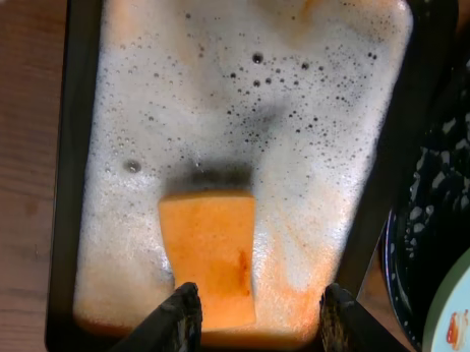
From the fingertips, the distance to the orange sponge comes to 10.9 centimetres.
